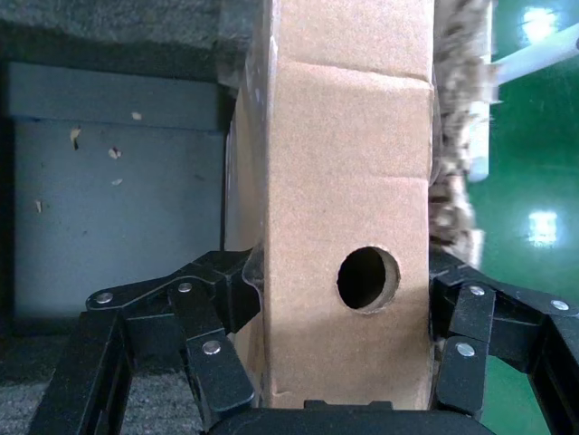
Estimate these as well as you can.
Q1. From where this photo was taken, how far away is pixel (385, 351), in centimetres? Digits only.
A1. 12

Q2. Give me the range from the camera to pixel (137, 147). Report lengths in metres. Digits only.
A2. 0.34

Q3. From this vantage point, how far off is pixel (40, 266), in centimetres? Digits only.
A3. 34

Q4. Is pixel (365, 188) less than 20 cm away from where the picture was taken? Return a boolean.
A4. True

